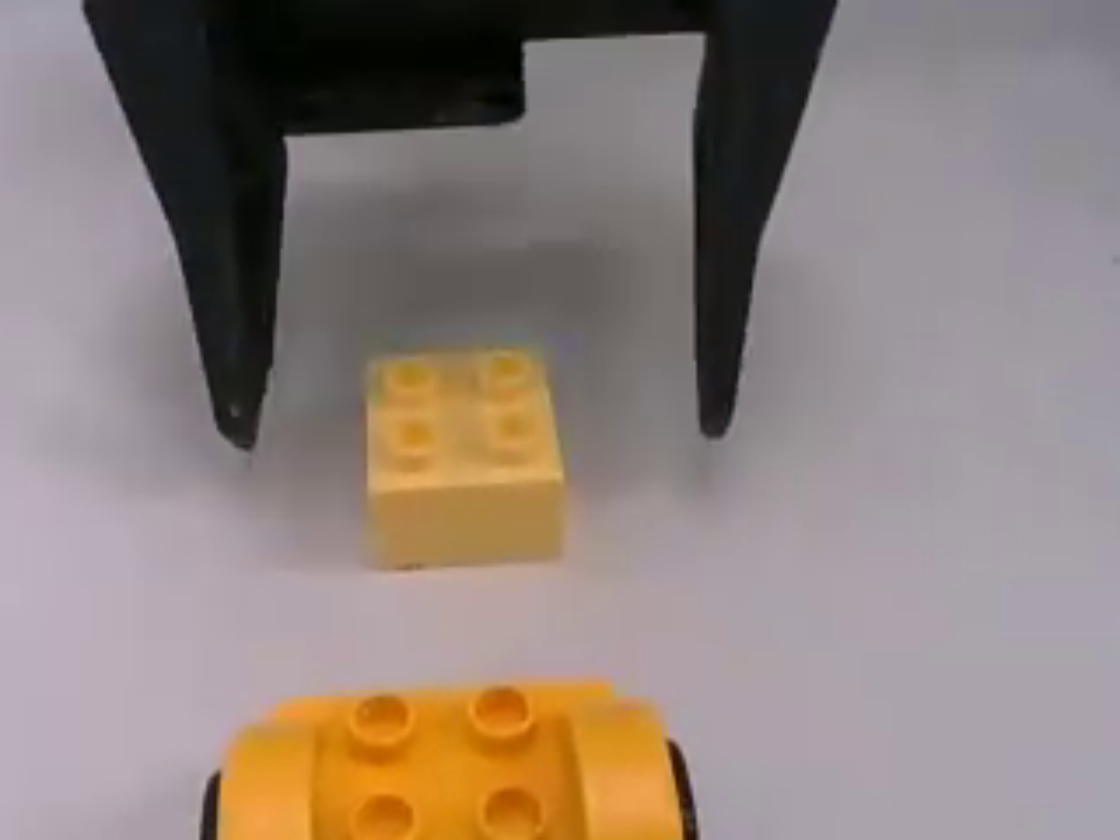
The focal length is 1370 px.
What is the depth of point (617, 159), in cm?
33.0
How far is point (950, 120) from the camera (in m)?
0.339
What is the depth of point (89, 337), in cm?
28.6
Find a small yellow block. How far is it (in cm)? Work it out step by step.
Pixel: (467, 470)
Endpoints: (369, 458), (561, 458)
Size in the image = 561 - 369 = 192 px
Physical size ≈ 3.2 cm
Depth = focal length · physical size / size in the image = 1370 · 3.2 / 192 = 22.8 cm
